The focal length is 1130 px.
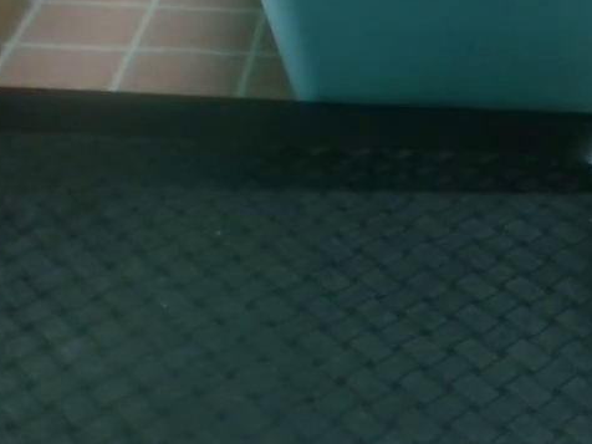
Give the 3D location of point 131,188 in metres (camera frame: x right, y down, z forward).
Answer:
(-0.054, -0.011, 0.395)

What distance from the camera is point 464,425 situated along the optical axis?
294mm

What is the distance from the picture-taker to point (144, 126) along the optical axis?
41.4 centimetres

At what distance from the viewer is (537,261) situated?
0.35 meters

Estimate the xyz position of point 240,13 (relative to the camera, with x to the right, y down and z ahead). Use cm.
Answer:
(-2.3, -9.0, 50.1)

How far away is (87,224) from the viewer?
1.250 ft

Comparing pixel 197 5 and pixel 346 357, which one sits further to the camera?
pixel 197 5

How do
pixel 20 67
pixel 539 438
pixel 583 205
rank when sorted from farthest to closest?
pixel 20 67
pixel 583 205
pixel 539 438

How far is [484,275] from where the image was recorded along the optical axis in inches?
13.54

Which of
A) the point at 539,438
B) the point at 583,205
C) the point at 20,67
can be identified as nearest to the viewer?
the point at 539,438

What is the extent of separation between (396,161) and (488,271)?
6.8 centimetres

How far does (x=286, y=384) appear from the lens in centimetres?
31.4

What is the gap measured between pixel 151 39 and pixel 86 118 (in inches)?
3.18

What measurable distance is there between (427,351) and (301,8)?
132 mm

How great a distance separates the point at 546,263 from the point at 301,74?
120mm

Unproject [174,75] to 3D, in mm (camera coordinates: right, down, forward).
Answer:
(-46, -57, 461)

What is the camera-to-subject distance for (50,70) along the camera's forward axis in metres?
0.47

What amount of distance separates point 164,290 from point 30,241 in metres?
0.05

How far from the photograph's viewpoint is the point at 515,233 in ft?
1.18

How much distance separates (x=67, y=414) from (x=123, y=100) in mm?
140

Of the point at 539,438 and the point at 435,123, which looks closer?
the point at 539,438

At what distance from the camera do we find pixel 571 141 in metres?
0.39
